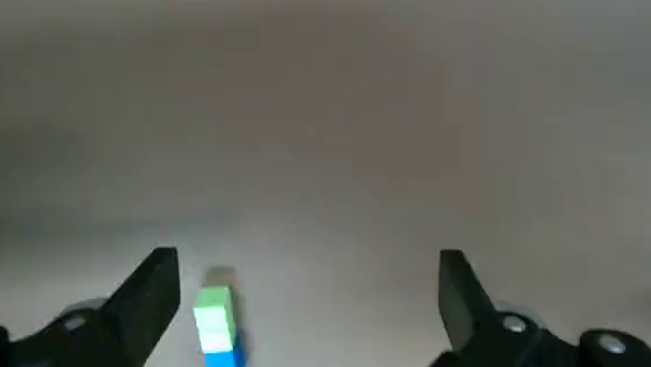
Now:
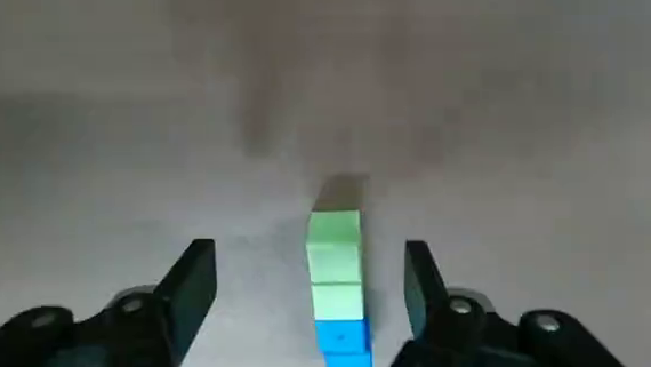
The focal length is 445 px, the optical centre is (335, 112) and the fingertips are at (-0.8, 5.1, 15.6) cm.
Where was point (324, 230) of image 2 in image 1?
[209, 298]
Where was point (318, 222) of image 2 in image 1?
[203, 293]
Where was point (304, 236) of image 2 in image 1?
[192, 302]
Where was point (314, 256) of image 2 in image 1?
[200, 315]
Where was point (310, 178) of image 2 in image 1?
[197, 269]
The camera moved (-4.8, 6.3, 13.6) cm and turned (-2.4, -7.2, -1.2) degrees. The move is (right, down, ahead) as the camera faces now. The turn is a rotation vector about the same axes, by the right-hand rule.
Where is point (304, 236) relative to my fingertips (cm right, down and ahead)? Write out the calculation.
In image 1: (192, 302)
Lens distortion: small
Corrected for the turn = (192, 302) rotated by (2.4, 7.2, 1.2) degrees = (250, 272)
Parallax in x = 250 - 304 = -54 px
Pixels from centre = 250 - 335 = -85 px
Depth = (focal length * move right - pixels from centre * move ahead) / parallax = (445 * (-4.8) - (-85) * 13.6) / (-54) = (-2136 - (-1156)) / (-54) = -980 / (-54) = 18.1 cm
Right of the camera = (x - centre x) * depth / focal length = (304 - 335) * 18.1 / 445 = -1.3 cm
Down from the camera = (y - centre y) * depth / focal length = (236 - 112) * 18.1 / 445 = 5.0 cm
Offset = (right, down, depth) - fingertips = (-1.3, 5.0, 18.1) - (-0.8, 5.1, 15.6) = (-0.5, -0.1, 2.5) cm
Would closing now pinch that exact spot? no
